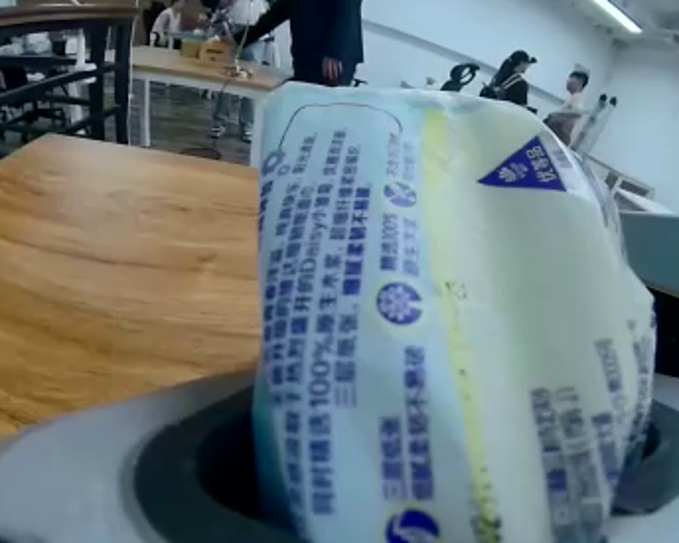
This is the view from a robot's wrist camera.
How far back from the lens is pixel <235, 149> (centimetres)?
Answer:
258.0 cm.
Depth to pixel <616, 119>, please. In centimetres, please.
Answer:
340.4 cm.
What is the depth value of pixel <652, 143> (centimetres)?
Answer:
283.1 cm.
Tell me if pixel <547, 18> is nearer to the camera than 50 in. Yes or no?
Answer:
No.
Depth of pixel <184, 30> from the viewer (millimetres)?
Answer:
3585 mm.
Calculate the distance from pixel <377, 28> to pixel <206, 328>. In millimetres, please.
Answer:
4915 mm.
